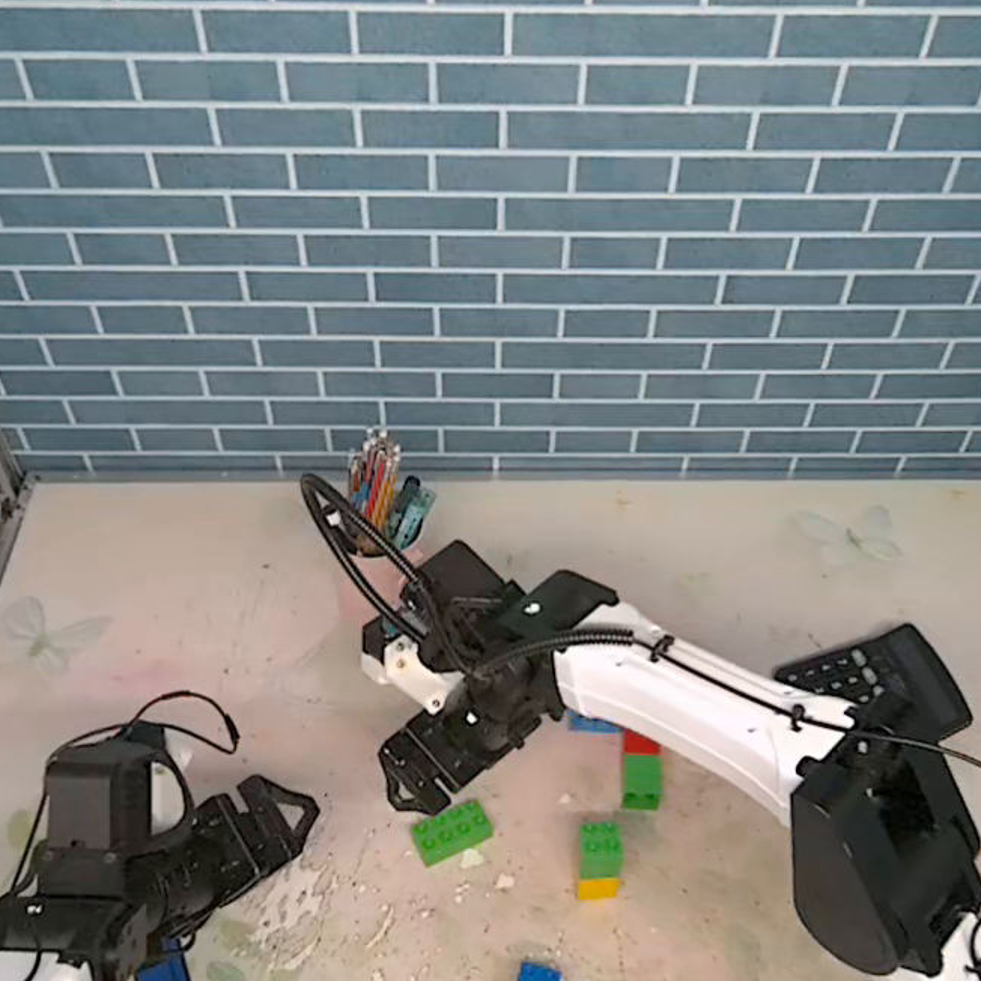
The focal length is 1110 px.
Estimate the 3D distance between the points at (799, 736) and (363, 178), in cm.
65.9
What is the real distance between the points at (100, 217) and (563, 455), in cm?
53.6
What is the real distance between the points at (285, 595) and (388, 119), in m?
0.465
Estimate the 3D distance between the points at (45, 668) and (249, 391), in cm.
35.0
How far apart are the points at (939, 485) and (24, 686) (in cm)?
101.2
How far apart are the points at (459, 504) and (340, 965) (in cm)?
51.8
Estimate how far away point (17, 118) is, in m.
0.946
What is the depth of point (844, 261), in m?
1.061
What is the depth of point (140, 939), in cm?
66.1
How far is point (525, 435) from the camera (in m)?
1.231
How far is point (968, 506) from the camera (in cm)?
123.3
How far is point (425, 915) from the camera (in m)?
0.916
